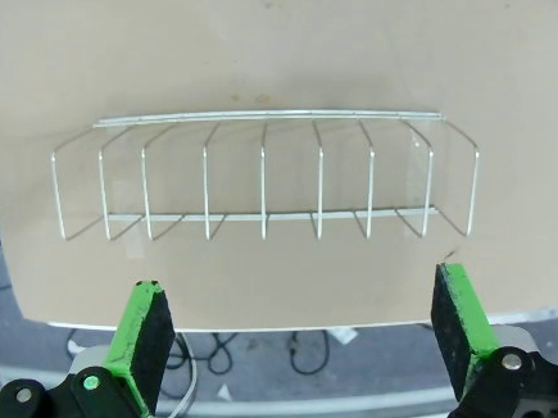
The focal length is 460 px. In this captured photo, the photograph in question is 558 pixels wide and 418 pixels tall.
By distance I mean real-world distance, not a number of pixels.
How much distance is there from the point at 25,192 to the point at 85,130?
95mm

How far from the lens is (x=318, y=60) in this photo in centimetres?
37.1

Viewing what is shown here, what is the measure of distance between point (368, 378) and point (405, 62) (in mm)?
1417

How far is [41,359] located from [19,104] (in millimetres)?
1528

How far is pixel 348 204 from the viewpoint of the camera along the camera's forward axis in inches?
16.10

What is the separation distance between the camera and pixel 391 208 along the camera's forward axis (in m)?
0.41

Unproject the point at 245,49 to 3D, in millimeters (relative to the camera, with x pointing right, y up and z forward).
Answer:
(-29, 131, 370)

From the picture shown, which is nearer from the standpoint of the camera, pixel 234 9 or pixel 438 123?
pixel 234 9

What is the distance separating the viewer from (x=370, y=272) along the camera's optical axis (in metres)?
0.43

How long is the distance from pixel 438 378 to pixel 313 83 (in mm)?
1494

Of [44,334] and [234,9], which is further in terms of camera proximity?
[44,334]

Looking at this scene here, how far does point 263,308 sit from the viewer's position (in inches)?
17.41

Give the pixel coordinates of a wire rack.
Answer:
(264,177)

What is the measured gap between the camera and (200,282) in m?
0.44

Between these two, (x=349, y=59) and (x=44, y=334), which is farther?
(x=44, y=334)

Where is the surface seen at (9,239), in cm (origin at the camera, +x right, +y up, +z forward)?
(-27.9, -3.4, 42.9)

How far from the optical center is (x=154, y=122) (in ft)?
1.26

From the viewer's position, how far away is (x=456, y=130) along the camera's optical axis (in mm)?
387
